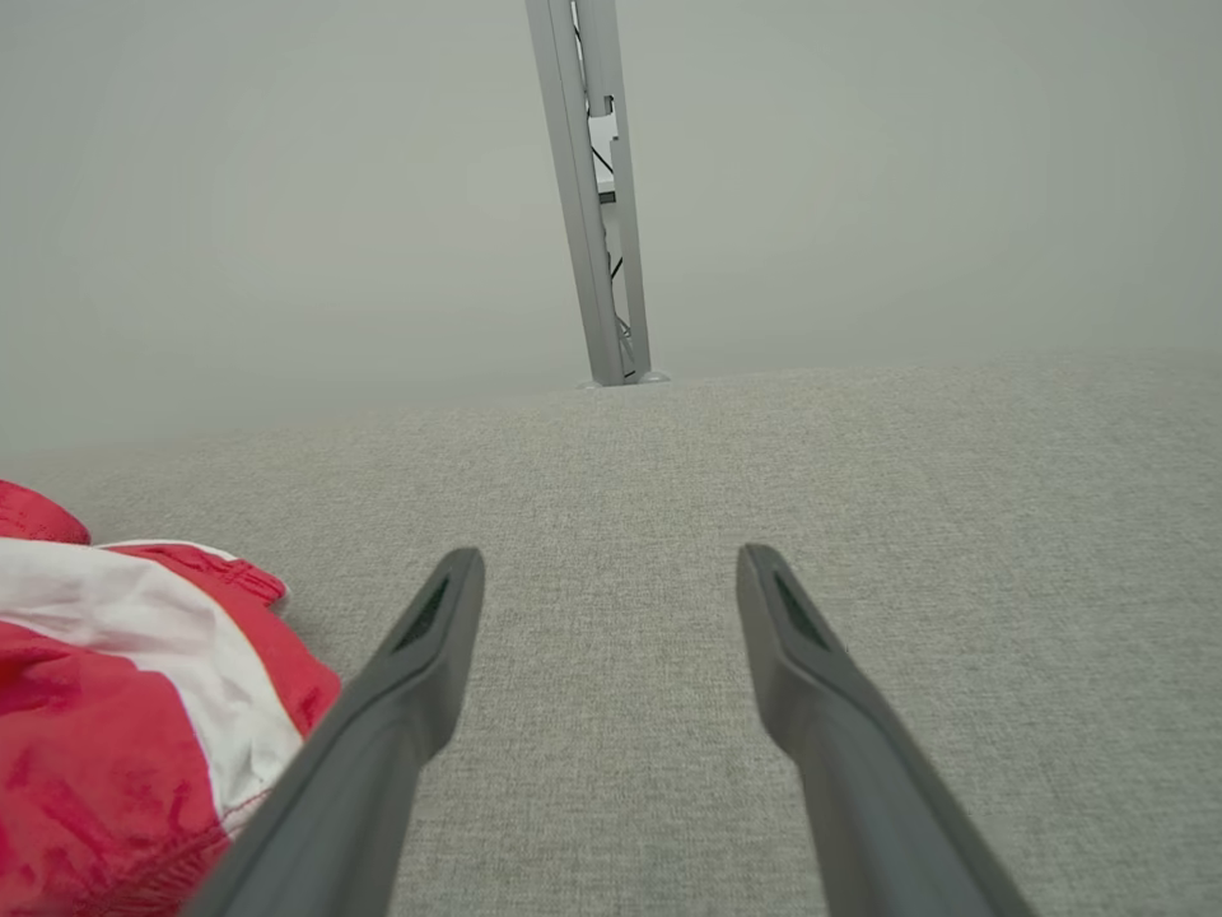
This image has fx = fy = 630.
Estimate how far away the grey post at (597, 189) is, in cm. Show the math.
Actual size ≈ 6.9 cm
Edges: (560, 194), (633, 185)
Size in the image = sqrt((633 - 560)^2 + (194 - 185)^2) = 74 px
Depth = focal length * actual size / size in the image = 630 * 6.9 / 74 = 58.7 cm
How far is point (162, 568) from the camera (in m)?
0.186
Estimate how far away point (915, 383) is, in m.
0.352
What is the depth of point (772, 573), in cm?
9.6
